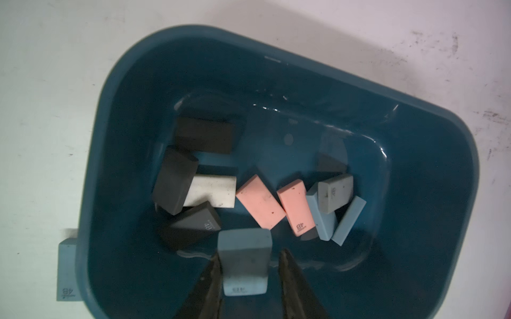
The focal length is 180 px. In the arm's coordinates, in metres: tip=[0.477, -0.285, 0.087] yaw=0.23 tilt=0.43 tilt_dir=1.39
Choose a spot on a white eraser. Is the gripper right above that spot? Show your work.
White eraser: pixel (212, 194)
Going straight down, the gripper lands at: (252, 258)
Gap right in the image: about -0.023 m
Gap up in the image: about 0.017 m
Image right, in the arm's axes = (cos(yaw), sin(yaw)) = (cos(0.23), sin(0.23)) = (0.974, 0.228)
Image up, in the arm's axes = (-sin(yaw), cos(yaw)) = (-0.228, 0.974)
Move = gap right * image right + gap up * image up = -0.023 * (0.974, 0.228) + 0.017 * (-0.228, 0.974) = (-0.026, 0.011) m
Target = tip + move = (0.477, -0.285) + (-0.026, 0.011) = (0.451, -0.274) m
Distance to move = sqrt((-0.026)^2 + 0.011^2) = 0.028 m
Lined up (within 0.02 m)? 0.028 >= 0.02, so no
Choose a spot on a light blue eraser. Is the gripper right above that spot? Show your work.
Light blue eraser: pixel (244, 261)
Going straight down, the gripper lands at: (252, 258)
Gap right in the image: about -0.005 m
Gap up in the image: about 0.005 m
Image right, in the arm's axes = (cos(yaw), sin(yaw)) = (cos(0.23), sin(0.23)) = (0.974, 0.228)
Image up, in the arm's axes = (-sin(yaw), cos(yaw)) = (-0.228, 0.974)
Move = gap right * image right + gap up * image up = -0.005 * (0.974, 0.228) + 0.005 * (-0.228, 0.974) = (-0.006, 0.004) m
Target = tip + move = (0.477, -0.285) + (-0.006, 0.004) = (0.471, -0.281) m
Distance to move = sqrt((-0.006)^2 + 0.004^2) = 0.007 m
Lined up (within 0.02 m)? 0.007 < 0.02, so yes
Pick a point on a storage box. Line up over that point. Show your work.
Storage box: pixel (415, 193)
Going straight down, the gripper lands at: (252, 258)
Gap right in the image: about 0.156 m
Gap up in the image: about 0.014 m
Image right, in the arm's axes = (cos(yaw), sin(yaw)) = (cos(0.23), sin(0.23)) = (0.974, 0.228)
Image up, in the arm's axes = (-sin(yaw), cos(yaw)) = (-0.228, 0.974)
Move = gap right * image right + gap up * image up = 0.156 * (0.974, 0.228) + 0.014 * (-0.228, 0.974) = (0.149, 0.049) m
Target = tip + move = (0.477, -0.285) + (0.149, 0.049) = (0.626, -0.236) m
Distance to move = sqrt(0.149^2 + 0.049^2) = 0.157 m
Lined up to begin with (within 0.02 m)? 0.157 >= 0.02, so no
